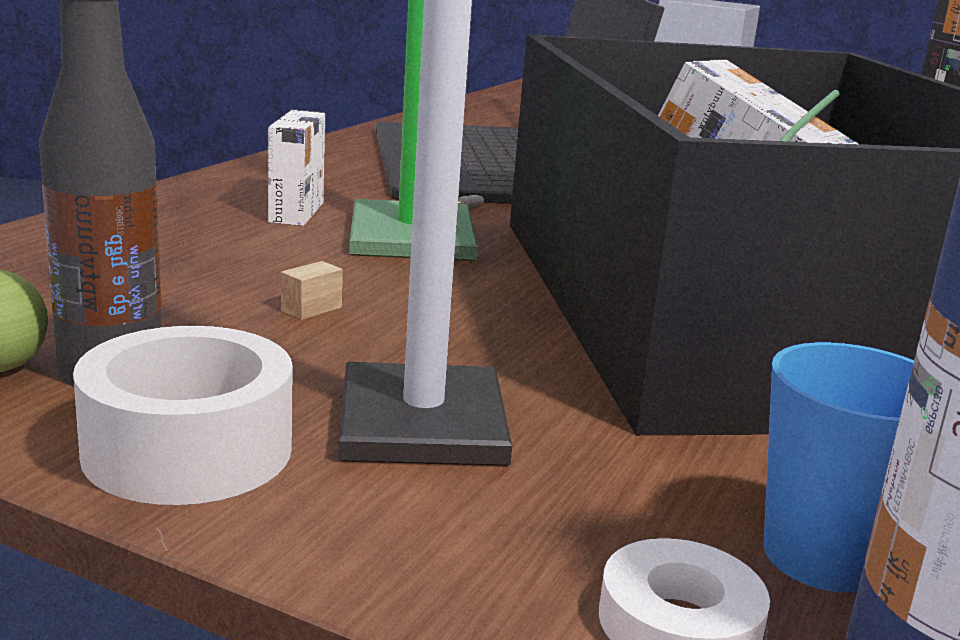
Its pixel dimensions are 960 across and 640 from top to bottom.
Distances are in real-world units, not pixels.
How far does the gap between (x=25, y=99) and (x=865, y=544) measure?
4.357m

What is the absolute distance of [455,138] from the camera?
0.536 meters

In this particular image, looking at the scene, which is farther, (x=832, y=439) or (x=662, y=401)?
(x=662, y=401)

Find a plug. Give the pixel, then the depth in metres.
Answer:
(471, 201), 1.007 metres

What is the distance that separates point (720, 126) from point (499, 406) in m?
0.341

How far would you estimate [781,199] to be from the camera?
56.7 centimetres

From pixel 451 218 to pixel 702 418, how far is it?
0.617 feet

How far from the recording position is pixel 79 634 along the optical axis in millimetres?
1830

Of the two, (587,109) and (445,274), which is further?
(587,109)

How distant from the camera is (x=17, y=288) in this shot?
0.606m

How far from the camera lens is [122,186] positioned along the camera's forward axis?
0.574 metres

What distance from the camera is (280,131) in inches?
35.28

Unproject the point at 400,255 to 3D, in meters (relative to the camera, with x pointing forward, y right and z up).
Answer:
(0.864, -0.064, 0.052)

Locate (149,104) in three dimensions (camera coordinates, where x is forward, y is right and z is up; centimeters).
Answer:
(419.5, -129.6, 84.5)

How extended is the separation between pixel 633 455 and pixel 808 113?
1.140 ft

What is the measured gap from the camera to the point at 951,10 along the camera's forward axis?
1028mm

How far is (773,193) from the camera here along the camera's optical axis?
1.852ft

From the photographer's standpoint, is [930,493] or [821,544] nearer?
[930,493]
